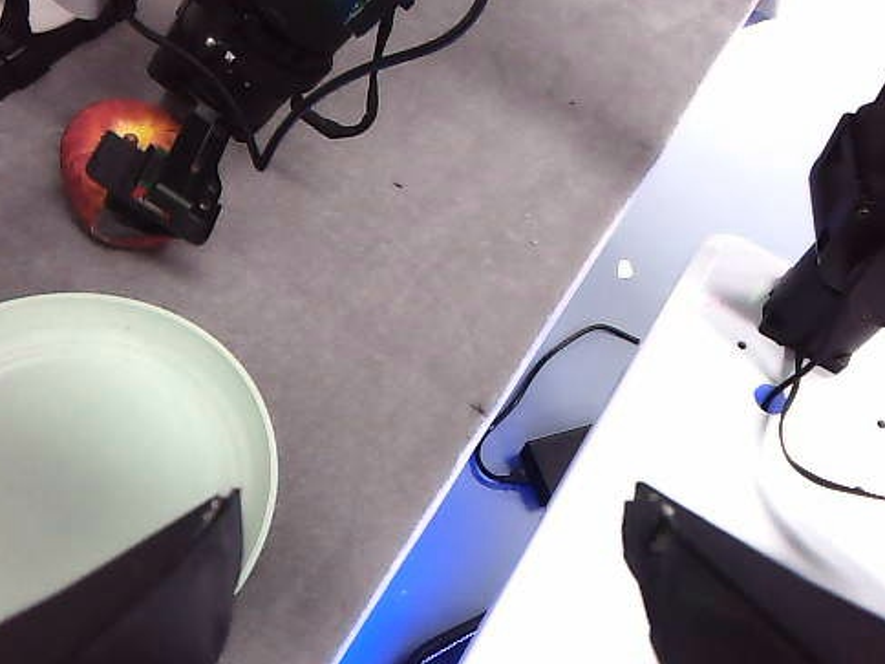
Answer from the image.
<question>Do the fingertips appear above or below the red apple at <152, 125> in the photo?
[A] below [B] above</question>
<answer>A</answer>
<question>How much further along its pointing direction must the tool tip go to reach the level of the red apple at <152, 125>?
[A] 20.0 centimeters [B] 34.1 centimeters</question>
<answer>B</answer>
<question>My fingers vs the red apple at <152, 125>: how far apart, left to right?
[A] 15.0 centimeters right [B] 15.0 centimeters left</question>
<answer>B</answer>
